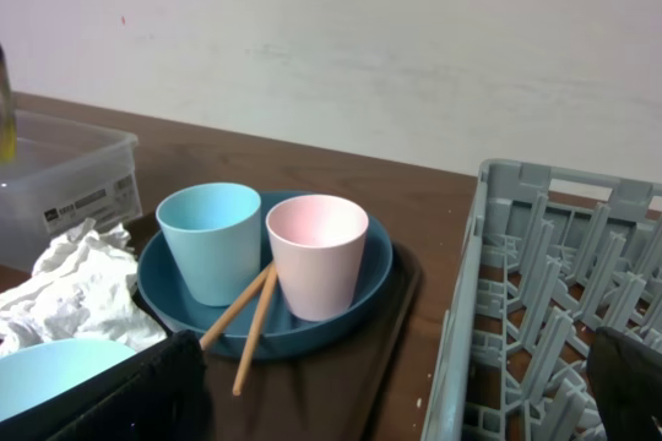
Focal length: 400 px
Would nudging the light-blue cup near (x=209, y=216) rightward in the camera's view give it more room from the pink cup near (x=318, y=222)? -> no
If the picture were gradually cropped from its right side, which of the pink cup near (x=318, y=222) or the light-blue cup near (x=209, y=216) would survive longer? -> the light-blue cup
